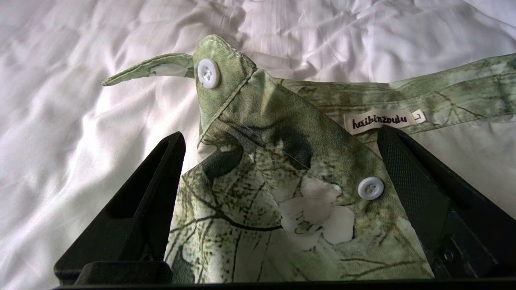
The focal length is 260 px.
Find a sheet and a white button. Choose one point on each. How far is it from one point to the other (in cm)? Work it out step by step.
Sheet: at (81, 129), depth ≈ 22.2 cm
White button: at (371, 184), depth ≈ 12.4 cm
Gap across the image ≈ 20.7 cm
Depth gap = 22.2 - 12.4 = 9.8 cm
Straight-line distance = √(gap across the image² + depth gap²) = √(20.7² + 9.8²) = 22.9 cm
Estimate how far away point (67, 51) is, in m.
0.283
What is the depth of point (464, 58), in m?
0.217
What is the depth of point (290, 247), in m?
0.143
